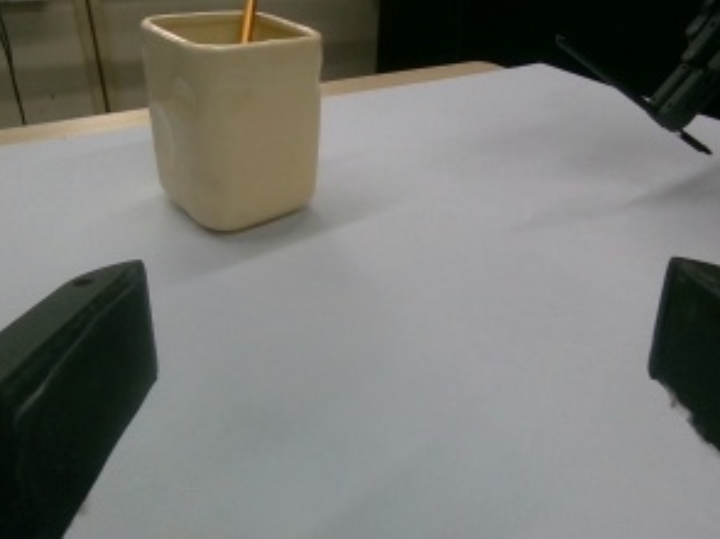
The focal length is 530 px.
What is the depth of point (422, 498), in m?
0.188
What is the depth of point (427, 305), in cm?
27.8
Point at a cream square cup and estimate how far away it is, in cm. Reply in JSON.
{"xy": [233, 91], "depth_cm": 26.9}
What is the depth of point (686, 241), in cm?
35.1
